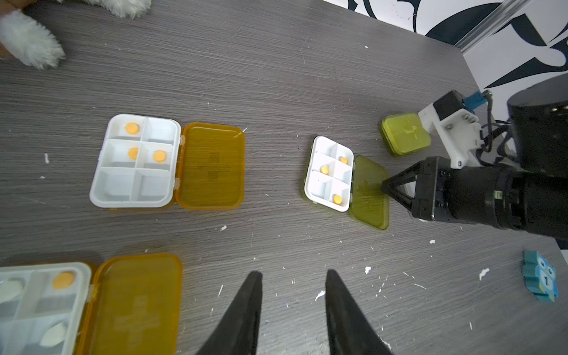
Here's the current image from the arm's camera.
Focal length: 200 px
1. how far ahead of the gripper tips is the small open pillbox at (330,173) along its axis
In cm, please.
18.5 cm along the approach axis.
2. do i go right to grab the small open pillbox at (330,173)? Reply YES or NO.
YES
